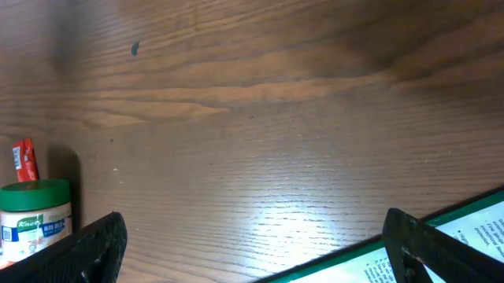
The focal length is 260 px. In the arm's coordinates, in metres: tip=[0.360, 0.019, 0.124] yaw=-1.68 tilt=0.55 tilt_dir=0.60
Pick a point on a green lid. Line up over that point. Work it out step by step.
Green lid: pixel (42, 193)
Spot straight below the gripper: (308, 178)
Offset right in the picture ≈ -0.297 m
Offset up in the picture ≈ -0.033 m
Picture right, in the arm's axes = (cos(yaw), sin(yaw)) = (cos(-1.68), sin(-1.68)) = (-0.109, -0.994)
Picture up, in the arm's axes = (-sin(yaw), cos(yaw)) = (0.994, -0.109)
Move = offset right × picture right + offset up × picture up = -0.297 × (-0.109, -0.994) + (-0.033) × (0.994, -0.109) = (0.000, 0.299) m
Goal = tip + move = (0.360, 0.019) + (0.000, 0.299) = (0.360, 0.318) m
Length of the move = √(0.000² + 0.299²) = 0.299 m
Lined up to begin with (within 0.02 m)? 0.299 ≥ 0.02, so no
